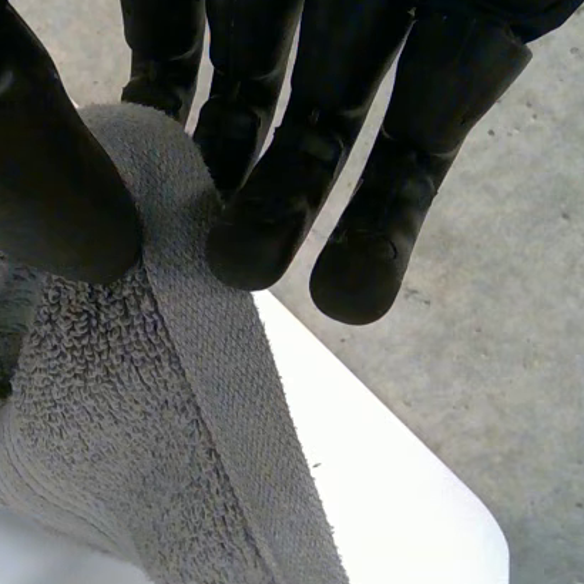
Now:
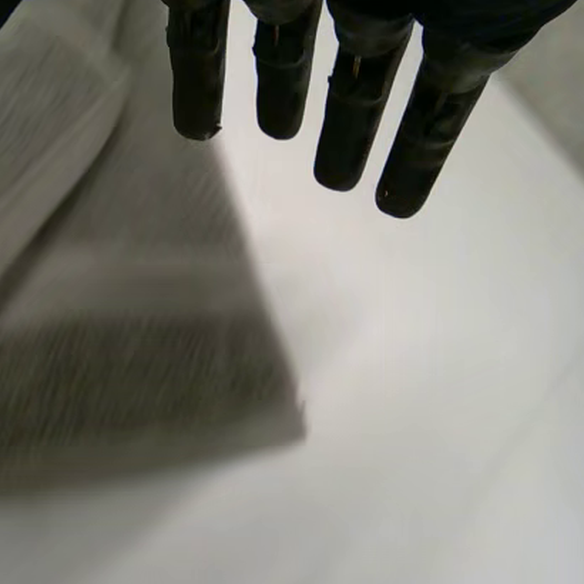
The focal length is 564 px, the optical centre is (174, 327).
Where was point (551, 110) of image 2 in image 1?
[311, 310]
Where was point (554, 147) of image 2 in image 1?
[320, 342]
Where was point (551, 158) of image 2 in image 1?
[318, 353]
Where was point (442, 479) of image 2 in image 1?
out of view
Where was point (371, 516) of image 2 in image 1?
out of view
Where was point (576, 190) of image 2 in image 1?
[344, 381]
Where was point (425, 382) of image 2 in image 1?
out of view
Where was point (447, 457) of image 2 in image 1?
out of view
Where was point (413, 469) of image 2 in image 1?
out of view
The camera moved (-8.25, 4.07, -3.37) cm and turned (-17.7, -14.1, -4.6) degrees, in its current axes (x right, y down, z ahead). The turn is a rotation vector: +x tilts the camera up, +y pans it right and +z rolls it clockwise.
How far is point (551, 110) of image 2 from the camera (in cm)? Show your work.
Same point in image 1: (311, 310)
Lens distortion: too large to triangulate
Depth ~ 57.5 cm
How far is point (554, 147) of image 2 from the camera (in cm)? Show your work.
Same point in image 1: (320, 342)
Lens distortion: too large to triangulate
Depth ~ 57.9 cm
